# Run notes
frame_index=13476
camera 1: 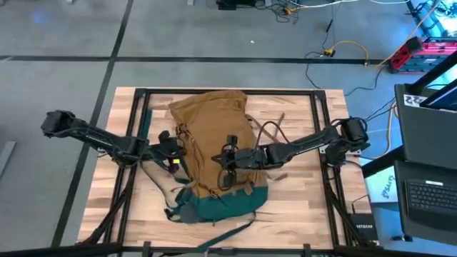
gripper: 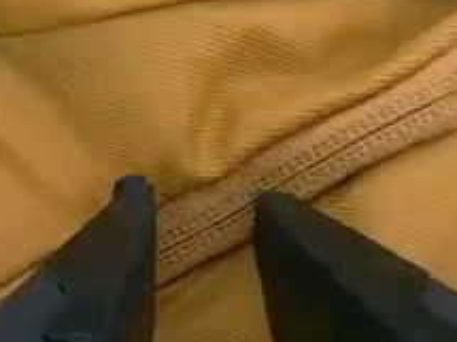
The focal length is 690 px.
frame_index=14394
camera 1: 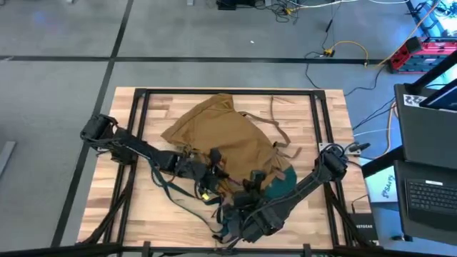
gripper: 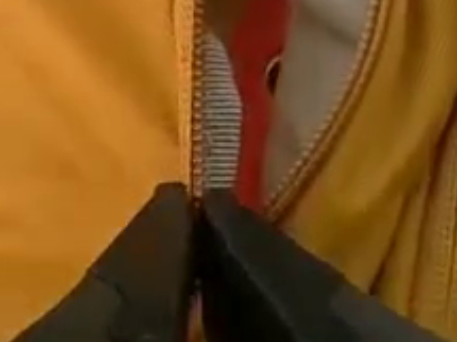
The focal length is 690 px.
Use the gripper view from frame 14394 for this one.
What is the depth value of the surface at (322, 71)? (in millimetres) 124 mm.
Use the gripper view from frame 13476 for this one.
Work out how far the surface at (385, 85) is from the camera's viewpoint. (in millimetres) 120 mm.
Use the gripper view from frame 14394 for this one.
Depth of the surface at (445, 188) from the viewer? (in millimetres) 134 mm.
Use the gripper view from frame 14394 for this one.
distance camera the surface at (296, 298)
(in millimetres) 71 mm.
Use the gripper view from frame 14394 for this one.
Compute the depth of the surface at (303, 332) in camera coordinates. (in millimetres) 65 mm.
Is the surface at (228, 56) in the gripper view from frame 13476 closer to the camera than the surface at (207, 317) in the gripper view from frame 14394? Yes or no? No.
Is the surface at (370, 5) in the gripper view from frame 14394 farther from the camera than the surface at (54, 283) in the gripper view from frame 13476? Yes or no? Yes.
